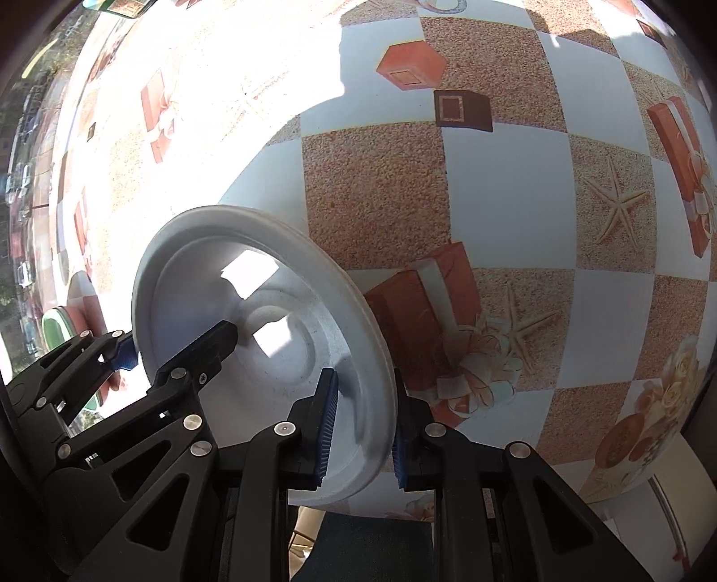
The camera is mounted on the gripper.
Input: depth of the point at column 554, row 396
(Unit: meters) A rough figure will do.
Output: The depth is 0.14 meters.
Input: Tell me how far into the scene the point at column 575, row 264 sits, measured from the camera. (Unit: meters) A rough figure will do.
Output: The camera is 0.12 meters from the point at column 575, row 264.
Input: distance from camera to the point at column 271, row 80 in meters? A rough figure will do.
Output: Approximately 0.12 meters.
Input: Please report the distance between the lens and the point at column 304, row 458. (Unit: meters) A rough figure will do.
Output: It's about 0.07 meters away.
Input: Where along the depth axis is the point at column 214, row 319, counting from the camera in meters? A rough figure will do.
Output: The camera is 0.16 meters from the point at column 214, row 319.
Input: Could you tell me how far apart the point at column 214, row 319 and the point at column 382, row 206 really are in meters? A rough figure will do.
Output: Roughly 0.12 meters.
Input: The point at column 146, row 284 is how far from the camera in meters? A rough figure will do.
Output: Somewhere near 0.11 meters.
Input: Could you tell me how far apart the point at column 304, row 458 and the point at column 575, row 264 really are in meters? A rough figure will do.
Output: I'd say 0.16 meters.
